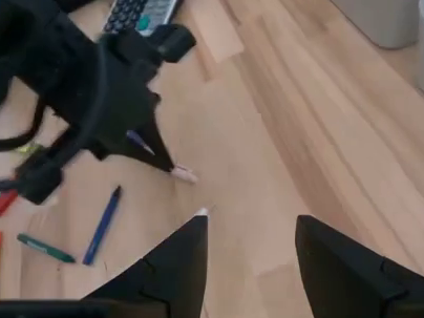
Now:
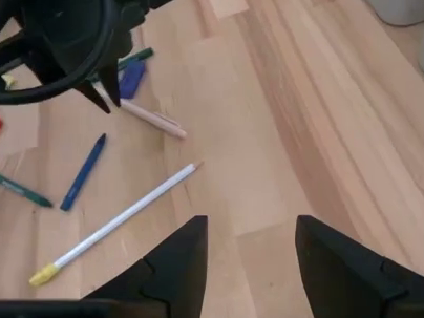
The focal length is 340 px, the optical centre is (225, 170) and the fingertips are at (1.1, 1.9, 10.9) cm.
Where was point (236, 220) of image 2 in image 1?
[253, 260]
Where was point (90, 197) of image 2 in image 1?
[111, 250]
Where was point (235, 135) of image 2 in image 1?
[244, 175]
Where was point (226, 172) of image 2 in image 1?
[239, 212]
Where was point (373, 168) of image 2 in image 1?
[382, 191]
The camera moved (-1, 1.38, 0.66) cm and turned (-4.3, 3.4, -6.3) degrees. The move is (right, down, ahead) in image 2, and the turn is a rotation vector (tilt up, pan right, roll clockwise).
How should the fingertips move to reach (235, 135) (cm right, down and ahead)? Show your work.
Match in image 1: (244, 175)
Lens distortion: small
Without the rotation = (244, 175) rotated by (4.3, -3.4, 6.3) degrees = (225, 150)
Disparity in y = 150 - 135 = 15 px
Pixels from centre = 150 - 170 = -20 px
Depth = (focal length × move down - pixels from centre × move ahead) / disparity = (340 × 1.38 - (-20) × 0.66) / 15 = (469.2 - (-13.2)) / 15 = 482.4 / 15 = 32.2 cm
Right of the camera = (x - centre x) × depth / focal length = (235 - 225) × 32.2 / 340 = 0.9 cm
Down from the camera = (y - centre y) × depth / focal length = (135 - 170) × 32.2 / 340 = -3.3 cm
From the fingertips = (right, down, depth) - fingertips = (0.9, -3.3, 32.2) - (1.1, 1.9, 10.9) = (-0.2, -5.2, 21.3) cm
Between the fingers? no
